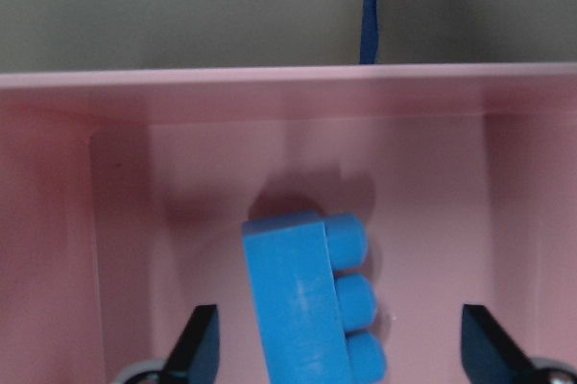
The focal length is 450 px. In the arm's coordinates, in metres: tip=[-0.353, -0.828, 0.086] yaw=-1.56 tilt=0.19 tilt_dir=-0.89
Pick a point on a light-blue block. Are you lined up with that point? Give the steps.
Light-blue block: at (308, 309)
Going straight down, the gripper lands at: (321, 278)
Gap right in the image ≈ -0.006 m
Gap up in the image ≈ -0.015 m
Image right, in the arm's axes = (cos(yaw), sin(yaw)) = (cos(-1.56), sin(-1.56)) = (0.011, -1.000)
Image up, in the arm's axes = (-sin(yaw), cos(yaw)) = (1.000, 0.011)
Move = gap right × image right + gap up × image up = -0.006 × (0.011, -1.000) + (-0.015) × (1.000, 0.011) = (-0.015, 0.006) m
New position = tip + move = (-0.353, -0.828) + (-0.015, 0.006) = (-0.368, -0.822) m
Length of the move = √((-0.015)² + 0.006²) = 0.016 m
Lined up (within 0.02 m)? 0.016 < 0.02, so yes
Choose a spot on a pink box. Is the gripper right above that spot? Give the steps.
Pink box: at (474, 170)
Going straight down, the gripper lands at: (321, 278)
Gap right in the image ≈ 0.096 m
Gap up in the image ≈ 0.047 m
Image right, in the arm's axes = (cos(yaw), sin(yaw)) = (cos(-1.56), sin(-1.56)) = (0.011, -1.000)
Image up, in the arm's axes = (-sin(yaw), cos(yaw)) = (1.000, 0.011)
Move = gap right × image right + gap up × image up = 0.096 × (0.011, -1.000) + 0.047 × (1.000, 0.011) = (0.048, -0.095) m
New position = tip + move = (-0.353, -0.828) + (0.048, -0.095) = (-0.305, -0.923) m
Length of the move = √(0.048² + (-0.095)²) = 0.106 m
Lined up (within 0.02 m)? 0.106 ≥ 0.02, so no
